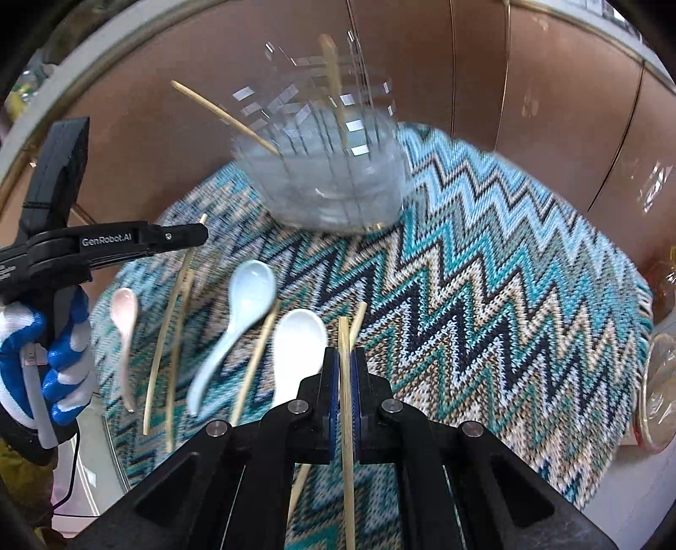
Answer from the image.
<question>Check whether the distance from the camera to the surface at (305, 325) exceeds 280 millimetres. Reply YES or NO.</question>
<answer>NO</answer>
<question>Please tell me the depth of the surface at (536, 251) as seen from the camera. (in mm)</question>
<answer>Somewhere near 197 millimetres.</answer>
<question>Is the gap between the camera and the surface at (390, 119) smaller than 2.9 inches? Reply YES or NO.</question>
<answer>NO</answer>
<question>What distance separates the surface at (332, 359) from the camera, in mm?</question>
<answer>Around 105 millimetres.</answer>
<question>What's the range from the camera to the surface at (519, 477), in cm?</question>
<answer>4 centimetres or so.</answer>
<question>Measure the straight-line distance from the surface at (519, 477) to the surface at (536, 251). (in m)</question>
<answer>Straight line: 0.22 metres.</answer>
